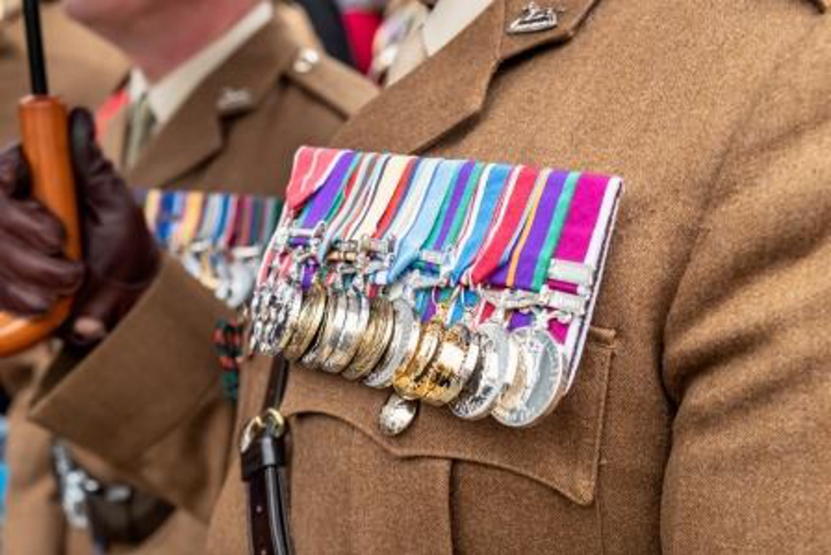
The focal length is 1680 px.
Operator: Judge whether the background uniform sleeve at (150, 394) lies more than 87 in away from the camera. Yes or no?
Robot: No
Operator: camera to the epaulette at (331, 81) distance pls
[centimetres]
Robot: 112.3 cm
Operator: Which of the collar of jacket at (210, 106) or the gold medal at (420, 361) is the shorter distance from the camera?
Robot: The gold medal
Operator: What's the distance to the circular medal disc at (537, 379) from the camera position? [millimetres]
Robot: 619 mm
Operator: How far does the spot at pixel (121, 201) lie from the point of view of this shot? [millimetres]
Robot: 923 mm
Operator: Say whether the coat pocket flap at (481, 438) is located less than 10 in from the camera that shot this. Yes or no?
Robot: No
